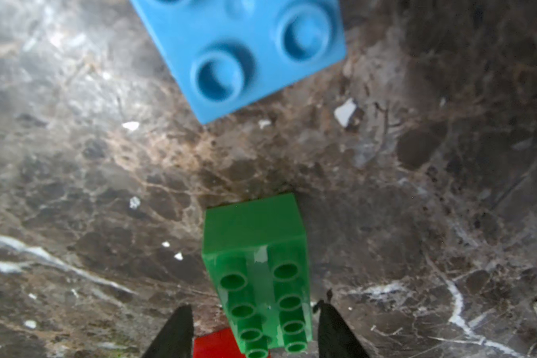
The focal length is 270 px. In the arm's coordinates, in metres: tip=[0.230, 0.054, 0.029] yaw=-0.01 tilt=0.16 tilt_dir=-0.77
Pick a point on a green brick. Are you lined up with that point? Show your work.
Green brick: pixel (255, 237)
Where the gripper would land: (251, 319)
Gap right in the image ≈ 0.002 m
Gap up in the image ≈ 0.034 m
Image right, in the arm's axes = (cos(yaw), sin(yaw)) = (cos(-0.01), sin(-0.01)) = (1.000, -0.010)
Image up, in the arm's axes = (-sin(yaw), cos(yaw)) = (0.010, 1.000)
Move = gap right × image right + gap up × image up = 0.002 × (1.000, -0.010) + 0.034 × (0.010, 1.000) = (0.002, 0.034) m
New position = tip + move = (0.230, 0.054) + (0.002, 0.034) = (0.232, 0.088) m
Length of the move = √(0.002² + 0.034²) = 0.034 m
Lined up (within 0.02 m)? 0.034 ≥ 0.02, so no
